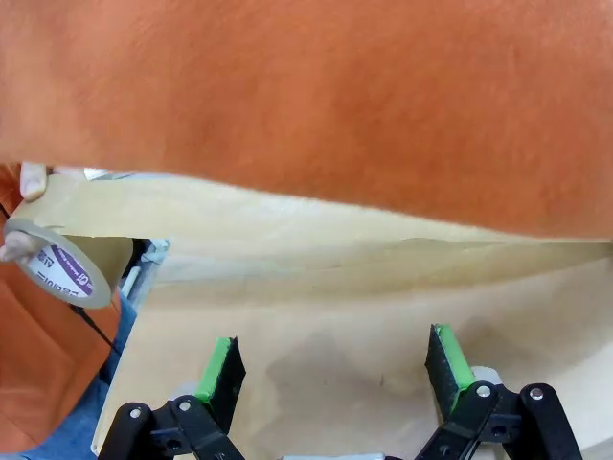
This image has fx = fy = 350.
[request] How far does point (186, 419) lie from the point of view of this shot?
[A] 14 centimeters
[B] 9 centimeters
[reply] B
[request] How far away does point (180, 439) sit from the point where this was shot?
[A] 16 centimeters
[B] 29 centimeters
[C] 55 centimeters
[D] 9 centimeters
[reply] D
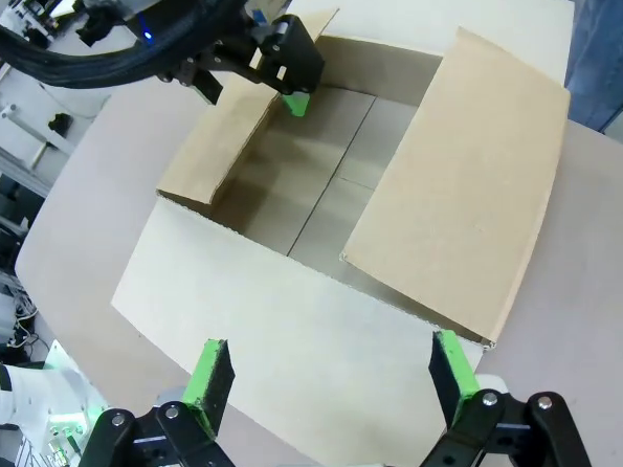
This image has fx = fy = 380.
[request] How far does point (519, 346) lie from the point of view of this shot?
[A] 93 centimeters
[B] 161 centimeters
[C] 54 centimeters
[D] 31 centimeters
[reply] D
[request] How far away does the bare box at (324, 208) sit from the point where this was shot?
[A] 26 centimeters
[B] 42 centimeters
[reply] B
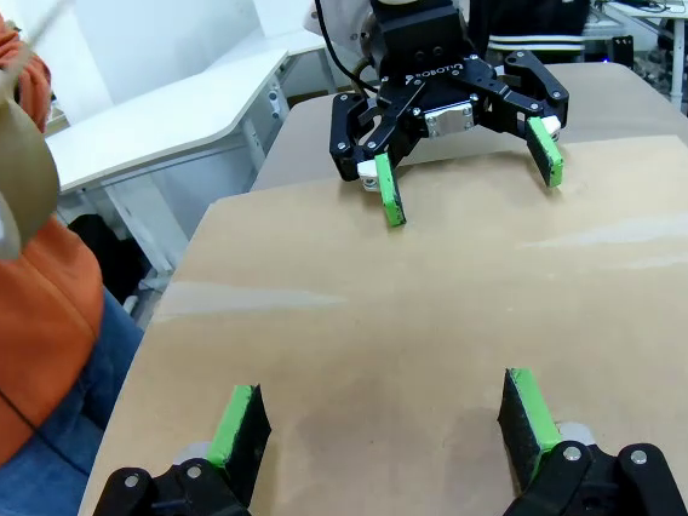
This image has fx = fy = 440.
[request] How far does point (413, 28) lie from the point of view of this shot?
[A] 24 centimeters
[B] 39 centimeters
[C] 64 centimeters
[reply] A
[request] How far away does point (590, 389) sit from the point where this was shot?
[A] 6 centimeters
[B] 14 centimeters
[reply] B
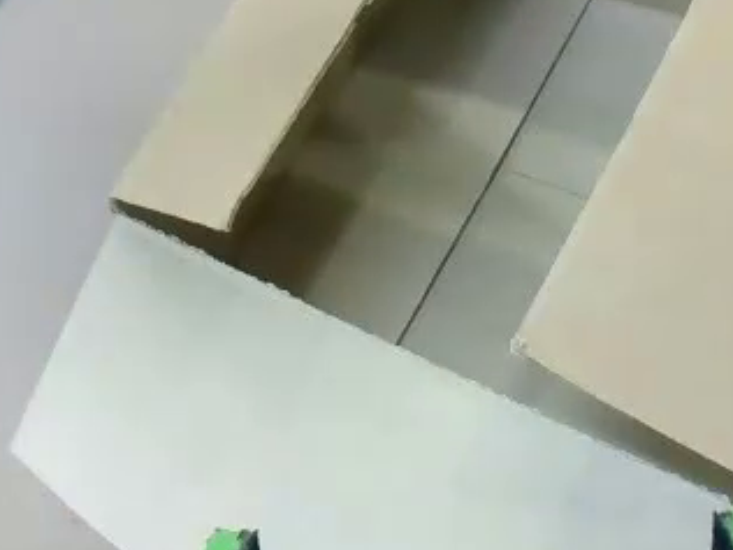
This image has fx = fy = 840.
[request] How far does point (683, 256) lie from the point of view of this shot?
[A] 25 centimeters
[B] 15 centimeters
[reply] A
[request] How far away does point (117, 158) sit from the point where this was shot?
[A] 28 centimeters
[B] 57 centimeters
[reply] B
